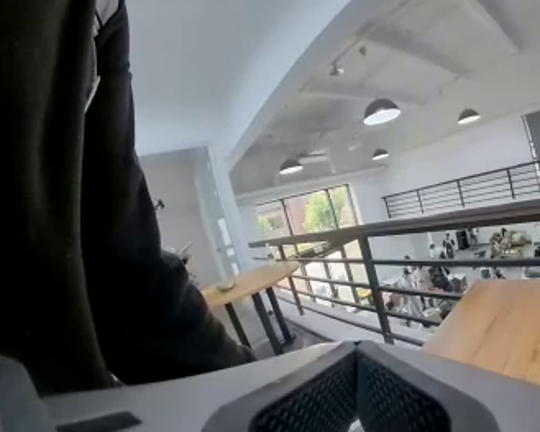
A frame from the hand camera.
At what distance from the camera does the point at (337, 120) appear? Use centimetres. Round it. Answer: approximately 613 cm
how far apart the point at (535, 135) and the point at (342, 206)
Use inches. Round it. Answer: approximately 228 in
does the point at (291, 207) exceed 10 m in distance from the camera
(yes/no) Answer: no
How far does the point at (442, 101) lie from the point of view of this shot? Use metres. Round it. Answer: approximately 5.03 m
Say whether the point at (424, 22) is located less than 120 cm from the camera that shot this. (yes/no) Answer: no
